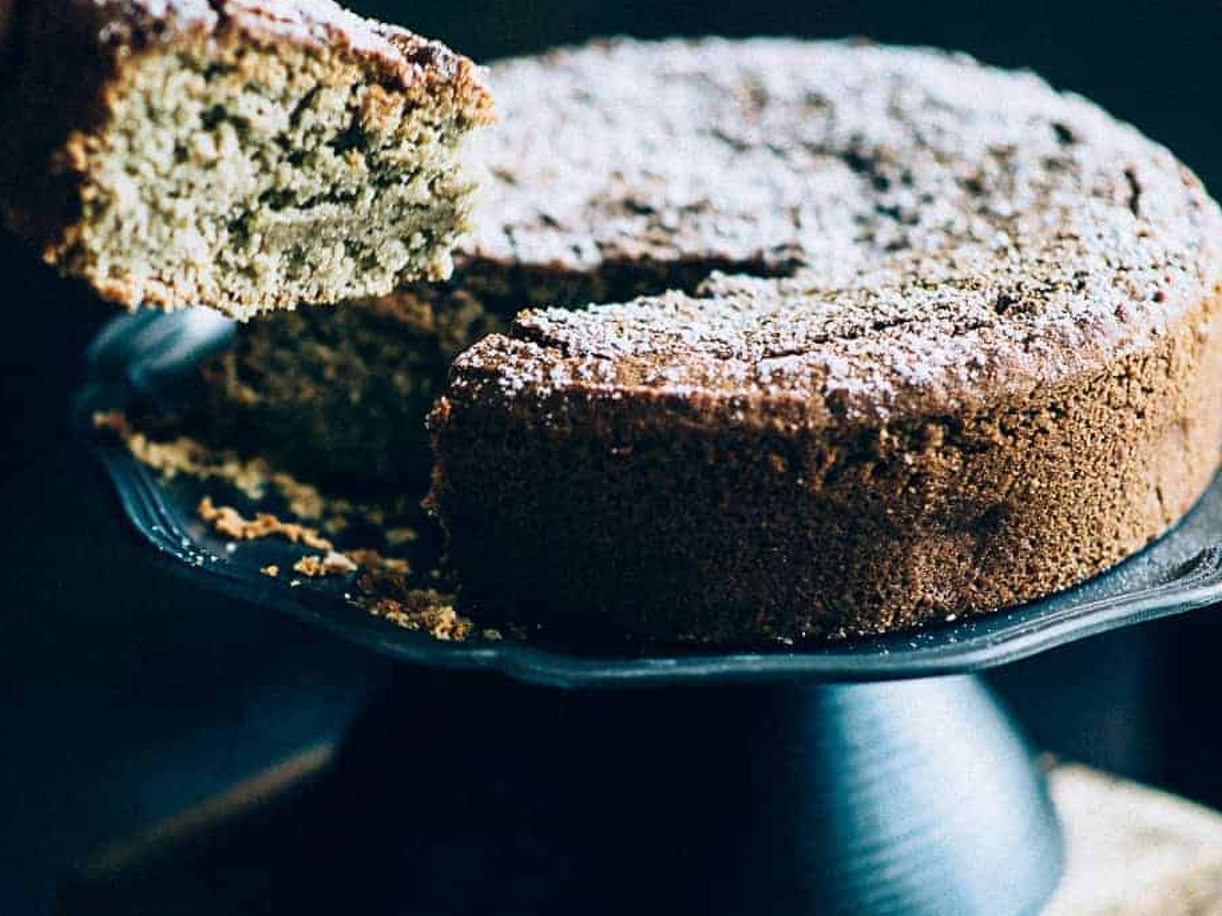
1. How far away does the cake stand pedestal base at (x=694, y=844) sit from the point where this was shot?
I'd estimate 26.5 inches.
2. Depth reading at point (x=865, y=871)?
That's 26.9 inches.
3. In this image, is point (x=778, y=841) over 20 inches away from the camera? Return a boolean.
True
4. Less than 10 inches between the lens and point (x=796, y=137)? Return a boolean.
False
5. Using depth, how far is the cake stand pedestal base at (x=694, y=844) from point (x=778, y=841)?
0.7 inches or so.
